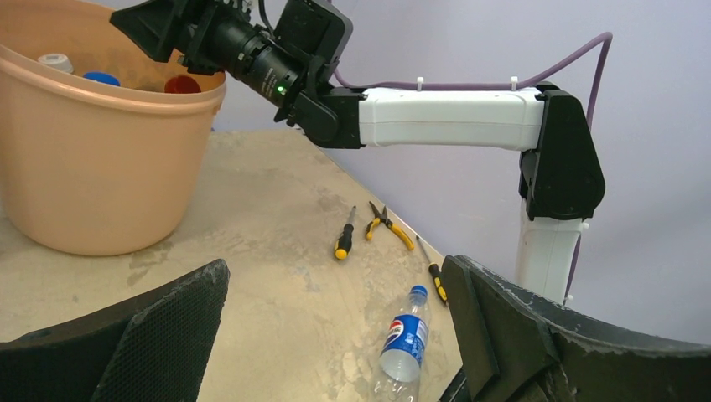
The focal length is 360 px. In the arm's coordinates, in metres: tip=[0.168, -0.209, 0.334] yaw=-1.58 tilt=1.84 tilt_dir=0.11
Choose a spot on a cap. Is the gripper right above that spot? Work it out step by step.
Cap: pixel (95, 75)
Where the gripper would land: below the image
Error right in the image ≈ -0.235 m
Error up in the image ≈ 0.247 m
Image right, in the arm's axes = (cos(yaw), sin(yaw)) = (cos(-1.58), sin(-1.58)) = (-0.009, -1.000)
Image up, in the arm's axes = (-sin(yaw), cos(yaw)) = (1.000, -0.009)
Move = error right × image right + error up × image up = -0.235 × (-0.009, -1.000) + 0.247 × (1.000, -0.009) = (0.249, 0.233) m
Goal = tip + move = (0.168, -0.209) + (0.249, 0.233) = (0.417, 0.024) m
Distance to move = √(0.249² + 0.233²) = 0.341 m
Lined up (within 0.02 m)? 0.341 ≥ 0.02, so no
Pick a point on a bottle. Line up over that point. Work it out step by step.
Bottle: pixel (396, 378)
Where the gripper would land: below the image
Error right in the image ≈ 0.189 m
Error up in the image ≈ 0.164 m
Image right, in the arm's axes = (cos(yaw), sin(yaw)) = (cos(-1.58), sin(-1.58)) = (-0.009, -1.000)
Image up, in the arm's axes = (-sin(yaw), cos(yaw)) = (1.000, -0.009)
Move = error right × image right + error up × image up = 0.189 × (-0.009, -1.000) + 0.164 × (1.000, -0.009) = (0.162, -0.190) m
Goal = tip + move = (0.168, -0.209) + (0.162, -0.190) = (0.330, -0.399) m
Distance to move = √(0.162² + (-0.190)²) = 0.250 m
Lined up to begin with (within 0.02 m)? 0.250 ≥ 0.02, so no
